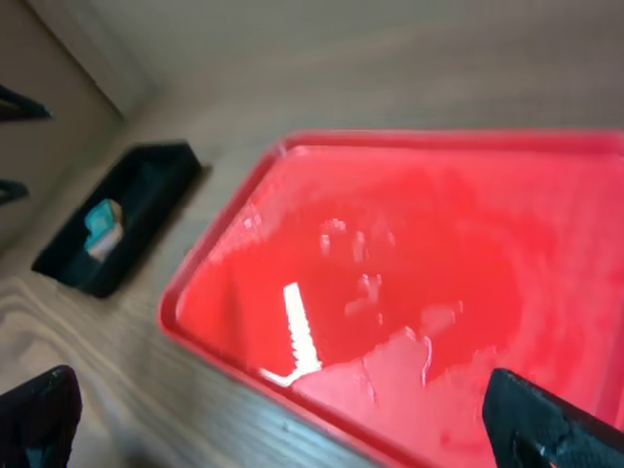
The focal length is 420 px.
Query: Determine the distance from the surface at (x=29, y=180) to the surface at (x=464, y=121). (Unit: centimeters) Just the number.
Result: 85.1
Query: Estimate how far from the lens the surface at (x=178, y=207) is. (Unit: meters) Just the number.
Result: 0.600
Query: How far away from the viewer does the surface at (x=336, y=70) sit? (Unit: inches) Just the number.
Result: 25.5
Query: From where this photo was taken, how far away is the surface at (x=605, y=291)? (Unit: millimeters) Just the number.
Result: 289
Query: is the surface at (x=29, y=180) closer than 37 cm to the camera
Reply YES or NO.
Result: NO
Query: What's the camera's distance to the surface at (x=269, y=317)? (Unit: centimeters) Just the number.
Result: 39.7
